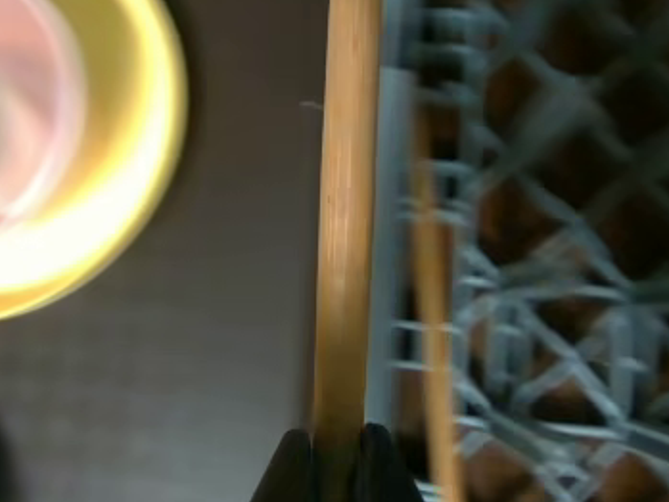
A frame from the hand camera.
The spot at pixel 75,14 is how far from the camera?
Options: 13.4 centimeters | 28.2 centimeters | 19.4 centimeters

28.2 centimeters

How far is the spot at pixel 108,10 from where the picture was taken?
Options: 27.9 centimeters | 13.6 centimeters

27.9 centimeters

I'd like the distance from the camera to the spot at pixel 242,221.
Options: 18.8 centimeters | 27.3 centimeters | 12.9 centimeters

27.3 centimeters

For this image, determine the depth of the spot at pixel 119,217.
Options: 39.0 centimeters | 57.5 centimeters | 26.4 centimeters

26.4 centimeters

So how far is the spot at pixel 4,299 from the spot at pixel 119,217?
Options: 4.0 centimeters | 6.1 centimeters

6.1 centimeters

